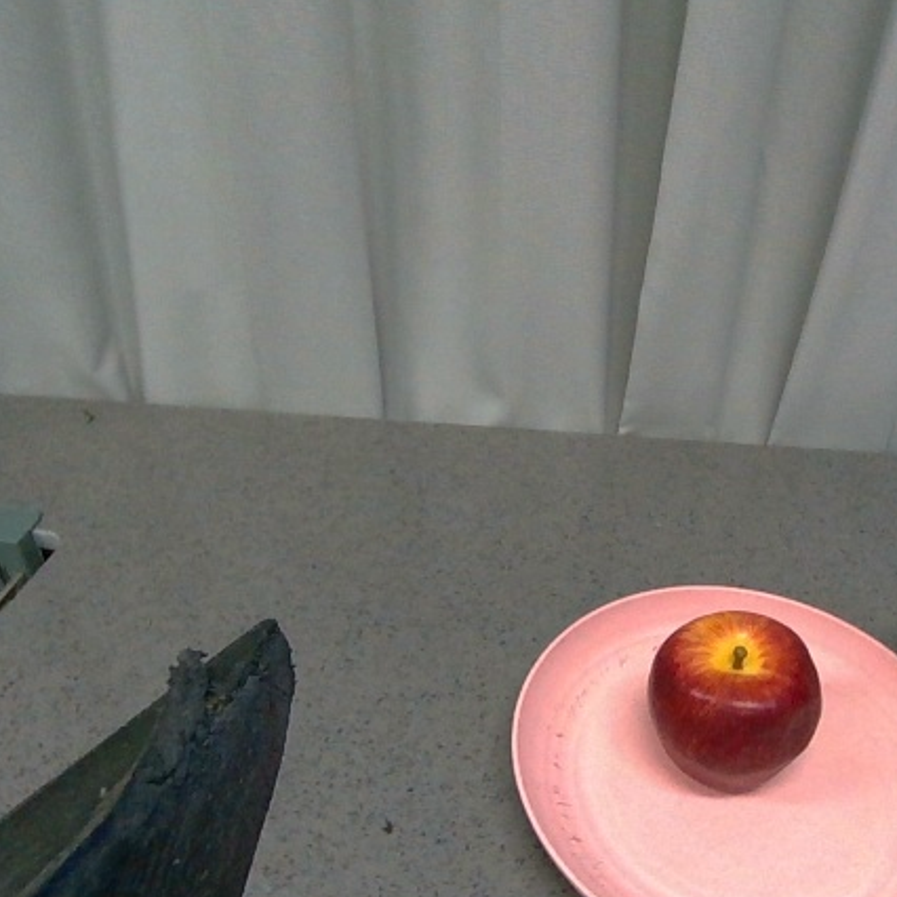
**Question:** Is the strip of image to the left of the plate at (834, 872) wider than the strip to its right?
**Answer:** yes

**Question:** Using clock directions with 12 straight ahead, is the apple nearer 3 o'clock or 9 o'clock for someone in front of the camera facing it?
**Answer:** 9 o'clock

**Question:** After a vertical cut through the gripper's center, which piece, left or right, should I keep to get rid of the apple?
**Answer:** left

**Question:** In a selfie-style mirrored version of this photo, is the plate at (834, 872) on the left side?
**Answer:** yes

